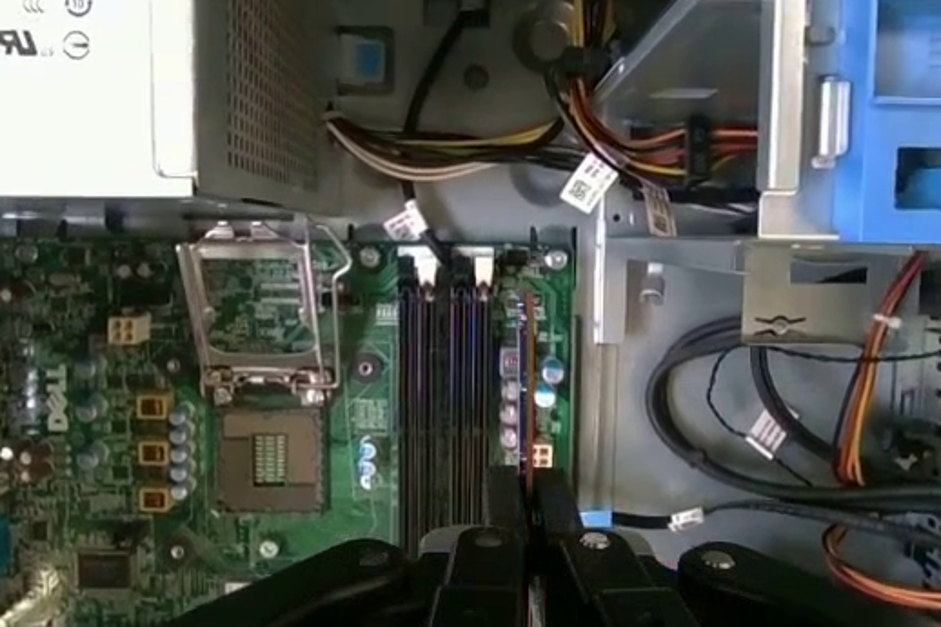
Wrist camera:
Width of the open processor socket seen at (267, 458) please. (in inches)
About 1.6 inches.
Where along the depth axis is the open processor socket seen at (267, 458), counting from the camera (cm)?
About 28.2 centimeters.
